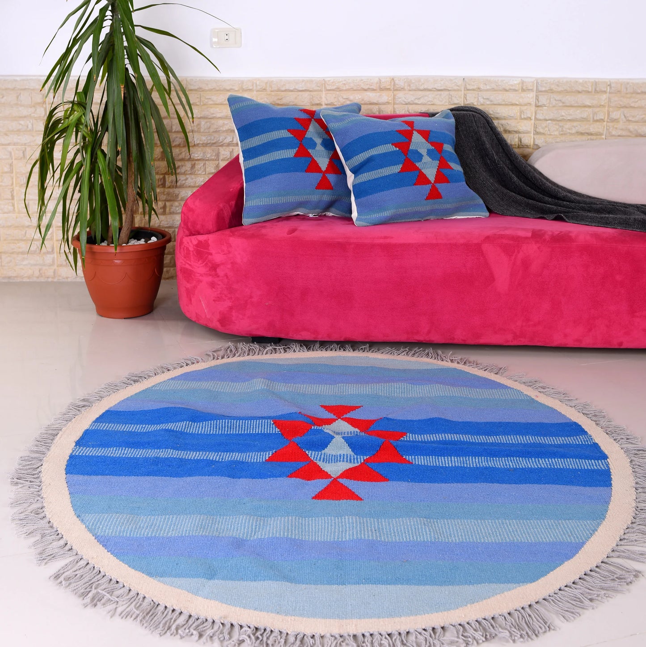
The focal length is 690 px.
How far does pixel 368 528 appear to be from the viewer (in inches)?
56.5

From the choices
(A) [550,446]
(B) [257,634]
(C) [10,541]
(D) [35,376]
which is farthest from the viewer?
(D) [35,376]

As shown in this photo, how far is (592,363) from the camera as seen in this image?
238 cm

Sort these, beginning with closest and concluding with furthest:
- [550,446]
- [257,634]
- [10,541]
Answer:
1. [257,634]
2. [10,541]
3. [550,446]

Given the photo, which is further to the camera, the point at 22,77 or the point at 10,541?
the point at 22,77

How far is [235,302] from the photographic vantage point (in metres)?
2.41

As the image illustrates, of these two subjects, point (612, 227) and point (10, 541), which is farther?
point (612, 227)

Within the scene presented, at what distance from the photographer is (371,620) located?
1186mm

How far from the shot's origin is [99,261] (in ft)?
8.80

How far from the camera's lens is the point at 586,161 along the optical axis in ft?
9.41

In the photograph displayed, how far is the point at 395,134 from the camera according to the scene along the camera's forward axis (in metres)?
2.58

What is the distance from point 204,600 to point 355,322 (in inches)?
51.2

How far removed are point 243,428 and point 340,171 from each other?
1187 millimetres

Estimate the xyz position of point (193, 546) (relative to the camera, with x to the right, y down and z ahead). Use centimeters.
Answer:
(-26, 44, 137)

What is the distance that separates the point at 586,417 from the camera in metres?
1.96

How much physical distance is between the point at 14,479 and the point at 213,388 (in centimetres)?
64

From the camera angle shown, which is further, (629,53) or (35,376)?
(629,53)

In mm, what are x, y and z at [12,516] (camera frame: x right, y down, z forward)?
(-663, 411, 1476)

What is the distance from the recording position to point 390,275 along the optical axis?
2332 mm

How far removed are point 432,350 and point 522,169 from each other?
96 centimetres

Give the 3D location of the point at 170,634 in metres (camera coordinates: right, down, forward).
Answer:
(-0.26, 0.52, 1.17)

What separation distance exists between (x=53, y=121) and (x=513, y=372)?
1.94m

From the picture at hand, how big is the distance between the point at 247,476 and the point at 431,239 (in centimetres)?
110
